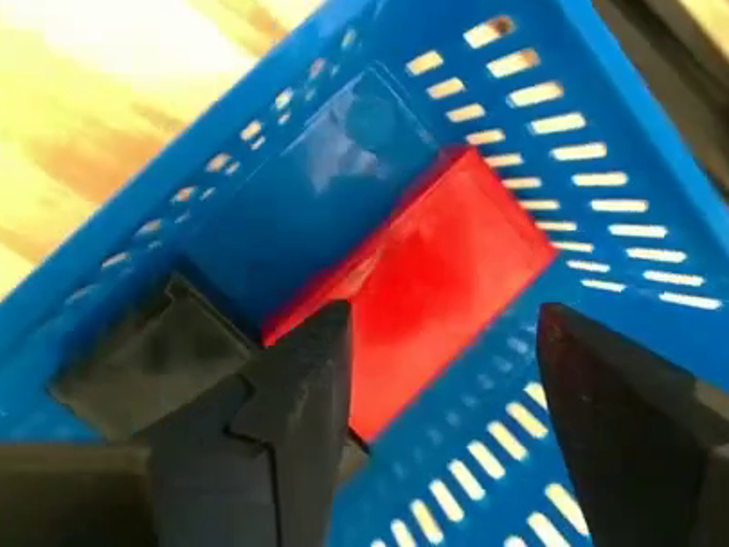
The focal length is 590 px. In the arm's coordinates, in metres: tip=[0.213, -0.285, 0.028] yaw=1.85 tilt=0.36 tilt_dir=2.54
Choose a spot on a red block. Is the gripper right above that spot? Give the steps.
Red block: pixel (418, 276)
Where the gripper would land: (400, 288)
Error right in the picture ≈ 0.005 m
Error up in the picture ≈ 0.003 m
Picture right, in the arm's axes = (cos(yaw), sin(yaw)) = (cos(1.85), sin(1.85)) = (-0.276, 0.961)
Picture up, in the arm's axes = (-sin(yaw), cos(yaw)) = (-0.961, -0.276)
Move = error right * picture right + error up * picture up = 0.005 * (-0.276, 0.961) + 0.003 * (-0.961, -0.276) = (-0.004, 0.004) m
Target = tip + move = (0.213, -0.285) + (-0.004, 0.004) = (0.209, -0.281) m
Length of the move = sqrt((-0.004)^2 + 0.004^2) = 0.006 m
Lined up (within 0.02 m)? 0.006 < 0.02, so yes
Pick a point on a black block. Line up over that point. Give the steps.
Black block: pixel (157, 348)
Where the gripper would land: (400, 288)
Error right in the picture ≈ -0.053 m
Error up in the picture ≈ -0.009 m
Picture right, in the arm's axes = (cos(yaw), sin(yaw)) = (cos(1.85), sin(1.85)) = (-0.276, 0.961)
Picture up, in the arm's axes = (-sin(yaw), cos(yaw)) = (-0.961, -0.276)
Move = error right * picture right + error up * picture up = -0.053 * (-0.276, 0.961) + (-0.009) * (-0.961, -0.276) = (0.023, -0.048) m
Target = tip + move = (0.213, -0.285) + (0.023, -0.048) = (0.236, -0.333) m
Length of the move = sqrt(0.023^2 + (-0.048)^2) = 0.053 m
Lined up before the move (within 0.02 m)? 0.053 >= 0.02, so no
